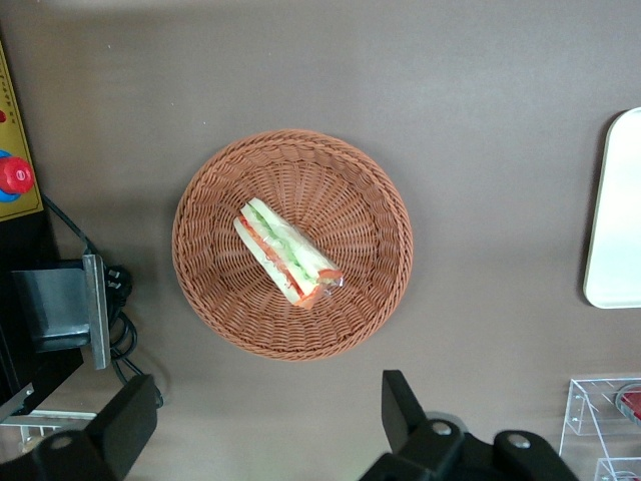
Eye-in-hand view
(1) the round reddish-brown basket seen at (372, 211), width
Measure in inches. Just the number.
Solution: 11.6
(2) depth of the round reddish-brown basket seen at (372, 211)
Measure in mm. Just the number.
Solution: 501
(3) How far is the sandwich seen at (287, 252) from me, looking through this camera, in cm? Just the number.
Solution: 43.3
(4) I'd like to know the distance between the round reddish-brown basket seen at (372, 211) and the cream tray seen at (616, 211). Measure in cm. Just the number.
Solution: 32.2
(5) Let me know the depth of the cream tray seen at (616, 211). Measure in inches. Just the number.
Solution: 19.9
